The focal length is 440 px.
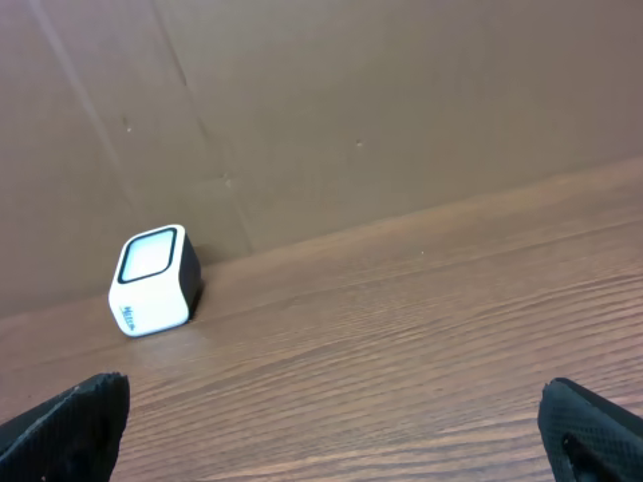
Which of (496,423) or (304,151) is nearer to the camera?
(496,423)

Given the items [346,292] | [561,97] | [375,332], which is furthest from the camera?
[561,97]

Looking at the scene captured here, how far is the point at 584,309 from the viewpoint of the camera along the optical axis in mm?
353

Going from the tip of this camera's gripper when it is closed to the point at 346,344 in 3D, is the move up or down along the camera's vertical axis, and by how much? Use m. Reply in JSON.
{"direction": "down", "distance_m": 0.062}

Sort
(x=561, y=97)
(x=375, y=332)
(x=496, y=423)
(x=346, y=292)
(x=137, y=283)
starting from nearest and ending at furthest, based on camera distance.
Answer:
(x=496, y=423)
(x=375, y=332)
(x=346, y=292)
(x=137, y=283)
(x=561, y=97)

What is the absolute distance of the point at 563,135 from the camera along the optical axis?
1.907 ft

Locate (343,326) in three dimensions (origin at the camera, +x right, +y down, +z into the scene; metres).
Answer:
(0.022, 0.084, 0.433)

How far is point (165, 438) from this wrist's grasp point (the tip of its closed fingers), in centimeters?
32.8

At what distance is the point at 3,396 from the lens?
1.651 feet

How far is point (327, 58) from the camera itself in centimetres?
55.0

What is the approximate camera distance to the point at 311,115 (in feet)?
1.907

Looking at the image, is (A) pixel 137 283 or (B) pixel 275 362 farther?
(A) pixel 137 283

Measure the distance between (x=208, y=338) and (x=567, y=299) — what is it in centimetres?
36.3

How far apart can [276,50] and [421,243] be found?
30.3cm

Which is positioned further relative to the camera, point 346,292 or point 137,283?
point 137,283

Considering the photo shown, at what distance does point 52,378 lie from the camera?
19.98 inches

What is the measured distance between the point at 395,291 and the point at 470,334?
10.8 centimetres

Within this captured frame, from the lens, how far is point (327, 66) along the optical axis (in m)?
0.554

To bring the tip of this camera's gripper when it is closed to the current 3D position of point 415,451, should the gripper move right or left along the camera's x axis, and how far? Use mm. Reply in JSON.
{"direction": "right", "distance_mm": 60}

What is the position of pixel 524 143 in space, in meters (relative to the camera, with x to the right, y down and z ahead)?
(0.280, -0.134, 0.587)

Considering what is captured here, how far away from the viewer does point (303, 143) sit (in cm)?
59.8

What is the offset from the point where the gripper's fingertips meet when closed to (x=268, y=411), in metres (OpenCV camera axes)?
(-0.046, 0.106, 0.263)

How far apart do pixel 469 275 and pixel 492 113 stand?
0.832ft

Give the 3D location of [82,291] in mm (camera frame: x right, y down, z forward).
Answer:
(-389, 82, 717)

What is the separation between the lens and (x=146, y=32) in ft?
1.786

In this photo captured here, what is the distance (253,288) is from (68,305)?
33.8 cm

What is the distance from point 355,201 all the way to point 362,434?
0.376 meters
